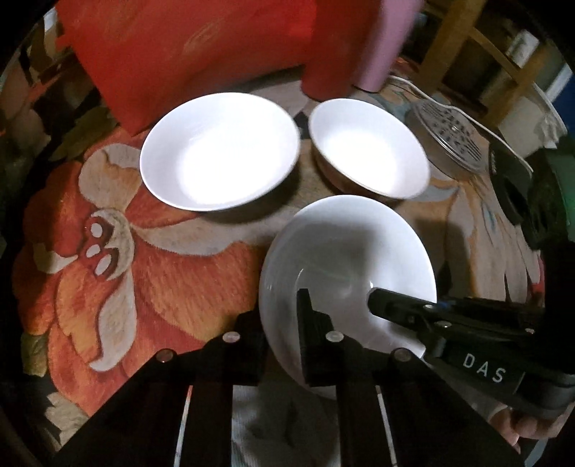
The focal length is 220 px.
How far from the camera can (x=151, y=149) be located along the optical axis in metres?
0.129

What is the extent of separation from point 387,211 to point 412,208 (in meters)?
0.102

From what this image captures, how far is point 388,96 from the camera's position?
27.5 centimetres

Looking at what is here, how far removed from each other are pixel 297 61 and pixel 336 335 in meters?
0.293

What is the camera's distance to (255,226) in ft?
0.557

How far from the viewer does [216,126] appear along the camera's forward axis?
15.9 centimetres

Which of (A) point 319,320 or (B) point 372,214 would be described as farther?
(B) point 372,214

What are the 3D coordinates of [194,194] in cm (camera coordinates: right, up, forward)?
(-7.0, 3.5, 15.7)

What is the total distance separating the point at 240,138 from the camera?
0.164 m

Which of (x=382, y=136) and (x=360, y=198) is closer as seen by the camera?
(x=360, y=198)

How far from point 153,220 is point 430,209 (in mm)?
270

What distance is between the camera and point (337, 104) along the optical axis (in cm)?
16.8

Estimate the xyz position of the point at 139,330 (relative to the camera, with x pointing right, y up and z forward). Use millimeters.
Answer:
(-111, -68, 130)

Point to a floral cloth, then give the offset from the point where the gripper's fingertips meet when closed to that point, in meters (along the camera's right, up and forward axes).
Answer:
[172,272], offset (-0.085, 0.010, 0.018)

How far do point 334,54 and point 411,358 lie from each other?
270mm

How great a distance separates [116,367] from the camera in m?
0.114

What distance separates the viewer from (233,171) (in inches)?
6.54

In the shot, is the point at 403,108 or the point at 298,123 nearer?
the point at 298,123
